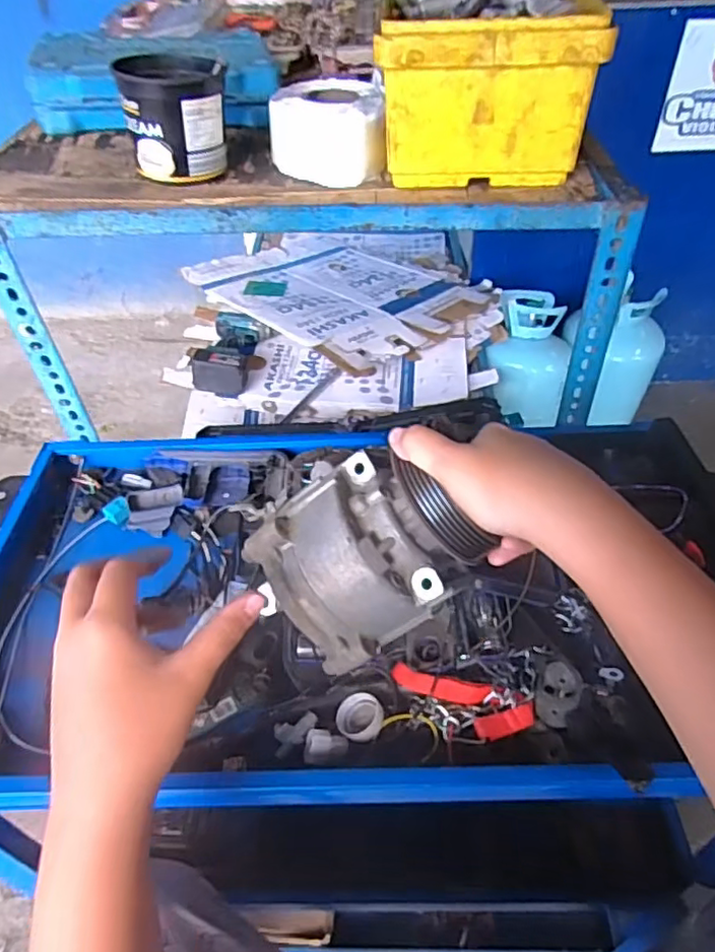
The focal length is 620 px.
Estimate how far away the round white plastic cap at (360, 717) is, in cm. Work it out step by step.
Endpoints: (360, 692), (360, 743)
Actual size: about 3.7 cm
Apparent size = 743 - 692 = 51 px
Depth = focal length * actual size / apparent size = 620 * 3.7 / 51 = 45.0 cm
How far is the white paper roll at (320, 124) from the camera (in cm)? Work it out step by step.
Endpoints: (268, 128), (384, 128)
Actual size: about 11.5 cm
Apparent size = 384 - 268 = 116 px
Depth = focal length * actual size / apparent size = 620 * 11.5 / 116 = 61.5 cm
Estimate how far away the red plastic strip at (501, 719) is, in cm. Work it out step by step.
Endpoints: (475, 732), (534, 714)
Actual size: about 4.4 cm
Apparent size = sqrt((534 - 475)^2 + (732 - 714)^2) = 62 px
Depth = focal length * actual size / apparent size = 620 * 4.4 / 62 = 44.0 cm
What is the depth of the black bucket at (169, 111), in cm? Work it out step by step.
Endpoints: (170, 55), (171, 185)
Actual size: about 12.2 cm
Apparent size = sqrt((171 - 170)^2 + (185 - 55)^2) = 130 px
Depth = focal length * actual size / apparent size = 620 * 12.2 / 130 = 58.2 cm
